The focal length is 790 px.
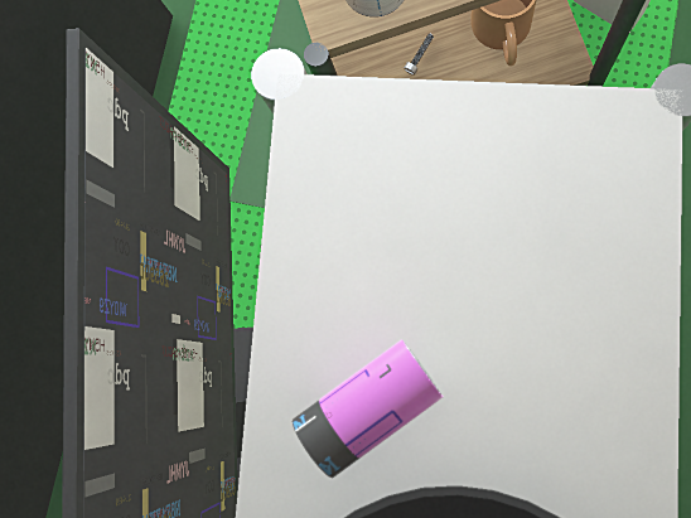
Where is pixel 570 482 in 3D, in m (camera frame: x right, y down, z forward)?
(0.084, 0.083, 0.288)

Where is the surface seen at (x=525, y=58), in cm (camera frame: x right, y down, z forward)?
(21.0, -23.4, 90.3)

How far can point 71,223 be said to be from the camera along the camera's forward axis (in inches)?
18.63

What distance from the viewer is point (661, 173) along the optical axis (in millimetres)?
300

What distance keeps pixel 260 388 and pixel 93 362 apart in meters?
0.207

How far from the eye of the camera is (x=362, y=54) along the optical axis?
931mm

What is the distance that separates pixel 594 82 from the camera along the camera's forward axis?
882 mm

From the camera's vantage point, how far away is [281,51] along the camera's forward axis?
329 mm

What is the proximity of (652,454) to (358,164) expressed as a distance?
159 millimetres

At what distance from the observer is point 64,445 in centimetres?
45.4

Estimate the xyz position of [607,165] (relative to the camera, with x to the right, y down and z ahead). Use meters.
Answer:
(0.103, -0.037, 0.304)

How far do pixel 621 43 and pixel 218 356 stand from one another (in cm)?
50.0

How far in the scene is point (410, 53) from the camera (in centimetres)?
92.3

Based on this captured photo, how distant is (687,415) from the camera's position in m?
1.396

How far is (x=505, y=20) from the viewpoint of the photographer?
834 mm

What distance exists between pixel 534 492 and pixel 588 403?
3.9 centimetres
